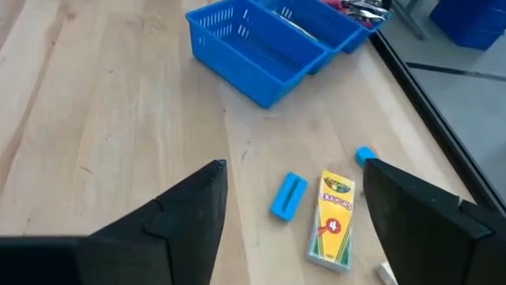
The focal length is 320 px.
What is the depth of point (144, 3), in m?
0.472
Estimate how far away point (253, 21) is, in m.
0.460
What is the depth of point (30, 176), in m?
0.261
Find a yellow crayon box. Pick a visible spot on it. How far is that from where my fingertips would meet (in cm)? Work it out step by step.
Where the fingertips would meet: pixel (295, 170), depth: about 10.9 cm
Yellow crayon box: pixel (329, 244), depth: about 28.2 cm
Forward = object depth - fingertip depth = 28.2 - 10.9 = 17.3 cm
Right of the fingertips: about 4.7 cm
Down from the fingertips: about 9.5 cm
Distance = sqrt(forward^2 + right^2 + down^2) = sqrt(17.3^2 + 4.7^2 + 9.5^2) = 20.3 cm
